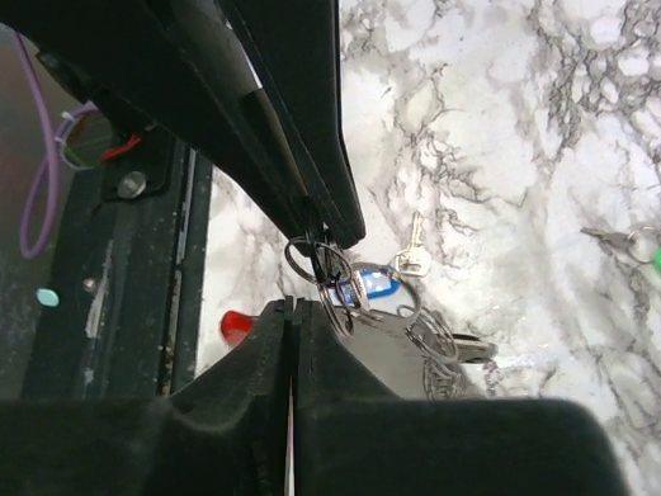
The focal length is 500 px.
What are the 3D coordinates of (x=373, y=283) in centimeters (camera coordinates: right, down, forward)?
(3.1, 2.6, 36.3)

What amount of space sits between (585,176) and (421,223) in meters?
0.12

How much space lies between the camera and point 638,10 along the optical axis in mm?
415

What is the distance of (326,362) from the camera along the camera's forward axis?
0.307 ft

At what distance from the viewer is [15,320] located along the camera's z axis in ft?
1.42

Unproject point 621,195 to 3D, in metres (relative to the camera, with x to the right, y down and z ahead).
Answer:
(0.201, -0.036, 0.346)

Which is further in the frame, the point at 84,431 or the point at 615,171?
the point at 615,171

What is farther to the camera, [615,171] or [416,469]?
[615,171]

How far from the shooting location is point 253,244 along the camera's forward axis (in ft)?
1.34

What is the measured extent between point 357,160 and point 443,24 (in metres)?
0.17

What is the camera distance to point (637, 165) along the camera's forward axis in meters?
0.35

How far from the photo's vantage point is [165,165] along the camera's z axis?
0.47 metres

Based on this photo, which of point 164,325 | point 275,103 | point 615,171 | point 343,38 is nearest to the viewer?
point 275,103

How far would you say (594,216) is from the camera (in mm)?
345

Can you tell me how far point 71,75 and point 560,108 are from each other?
0.40 meters

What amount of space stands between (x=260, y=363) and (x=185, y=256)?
351 millimetres

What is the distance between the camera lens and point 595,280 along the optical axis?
1.066 ft

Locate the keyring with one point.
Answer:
[321,267]
